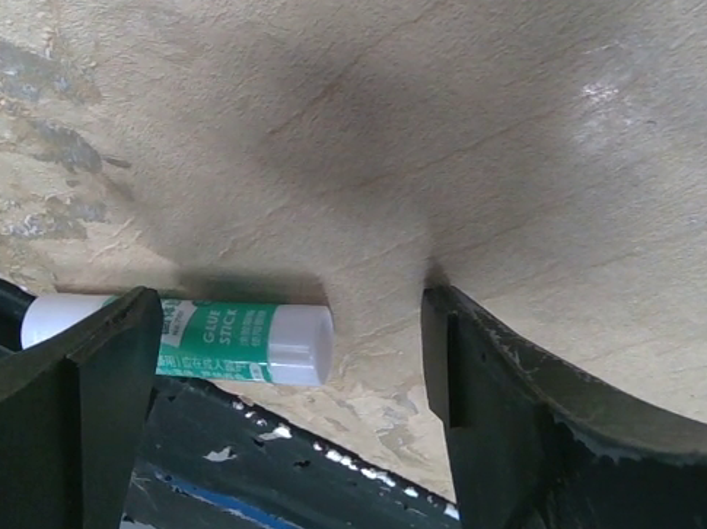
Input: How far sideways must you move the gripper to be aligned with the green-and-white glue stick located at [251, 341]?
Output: 11 mm left
